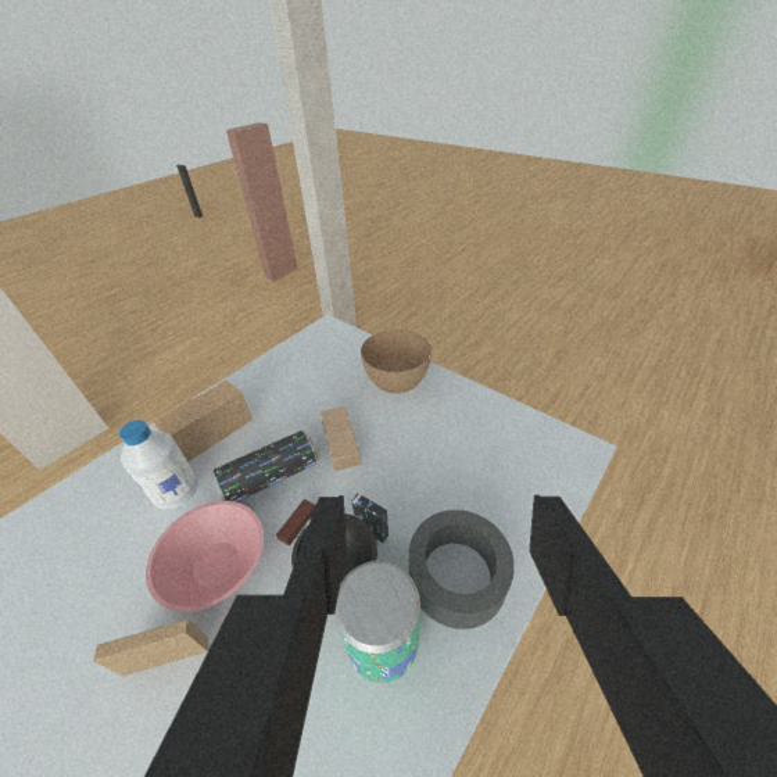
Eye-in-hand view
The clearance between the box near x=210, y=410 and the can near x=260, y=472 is 73 millimeters.
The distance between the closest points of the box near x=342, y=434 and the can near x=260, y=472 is 17 millimeters.
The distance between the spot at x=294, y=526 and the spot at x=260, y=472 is 84 millimeters.
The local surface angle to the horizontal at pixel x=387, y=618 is 0°.
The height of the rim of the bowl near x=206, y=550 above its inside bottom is 35 millimeters.
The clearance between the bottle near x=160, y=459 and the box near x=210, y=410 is 11 millimeters.
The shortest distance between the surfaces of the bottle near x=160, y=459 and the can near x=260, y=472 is 32 millimeters.
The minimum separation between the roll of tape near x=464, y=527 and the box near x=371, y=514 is 37 millimeters.
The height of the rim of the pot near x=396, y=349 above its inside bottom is 57 millimeters.
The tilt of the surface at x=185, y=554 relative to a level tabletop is 45°.
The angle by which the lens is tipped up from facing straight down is 47°.
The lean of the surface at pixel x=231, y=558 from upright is 88°.
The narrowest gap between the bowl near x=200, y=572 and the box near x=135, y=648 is 14 millimeters.
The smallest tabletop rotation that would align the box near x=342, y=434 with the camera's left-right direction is 73°.
